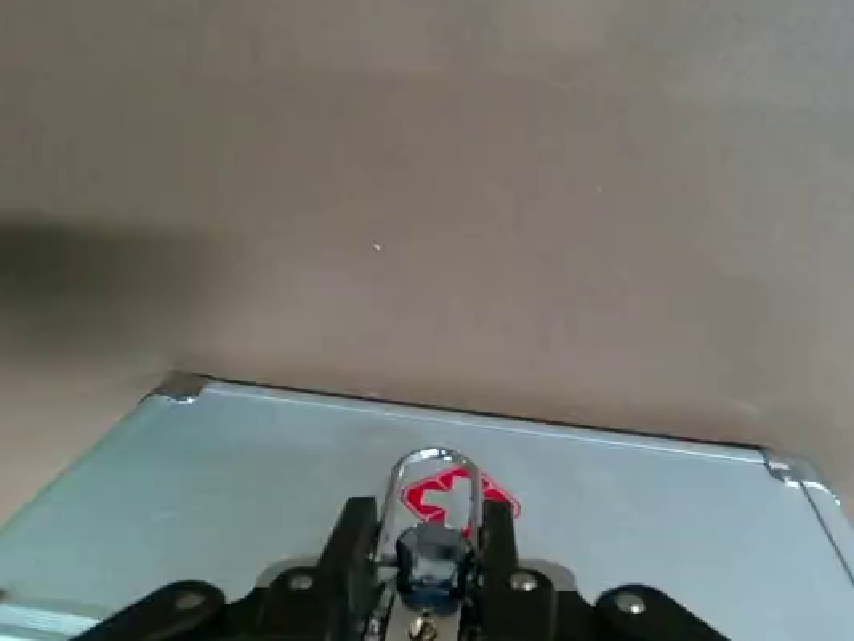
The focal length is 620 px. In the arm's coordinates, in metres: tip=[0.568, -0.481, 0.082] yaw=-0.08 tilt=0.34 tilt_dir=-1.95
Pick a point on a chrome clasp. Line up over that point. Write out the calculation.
Chrome clasp: at (431, 499)
Going straight down, the gripper lands at: (431, 532)
Error right in the picture ≈ -0.004 m
Error up in the picture ≈ -0.010 m, after correcting for the viewing angle (in raw pixels, the point is above the landing spot)
Picture right, in the arm's axes = (cos(yaw), sin(yaw)) = (cos(-0.08), sin(-0.08)) = (0.997, -0.080)
Picture up, in the arm's axes = (-sin(yaw), cos(yaw)) = (0.080, 0.997)
Move = error right · picture right + error up · picture up = -0.004 · (0.997, -0.080) + (-0.010) · (0.080, 0.997) = (-0.005, -0.010) m
Goal = tip + move = (0.568, -0.481) + (-0.005, -0.010) = (0.563, -0.491) m
Length of the move = √((-0.005)² + (-0.010)²) = 0.011 m
Lined up already (within 0.02 m)? 0.011 < 0.02, so yes
